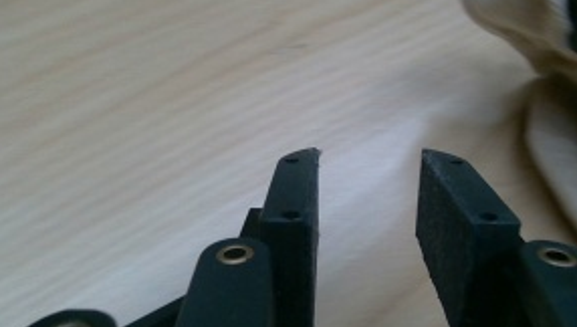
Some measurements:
does the camera sit more than 9 cm from point (487, 122)
a. Yes
b. No
=> a
Quick one: depth of point (93, 188)?
a. 34.0 cm
b. 16.5 cm
c. 8.0 cm
=> b
What's the range from the camera to point (81, 277)?
a. 50.6 cm
b. 14.6 cm
c. 27.2 cm
=> b
Which is at less depth: point (525, 319) or point (392, 200)?
a. point (525, 319)
b. point (392, 200)
=> a
How far away from the viewer does point (41, 200) sit?
a. 16.2 cm
b. 36.8 cm
c. 24.4 cm
=> a
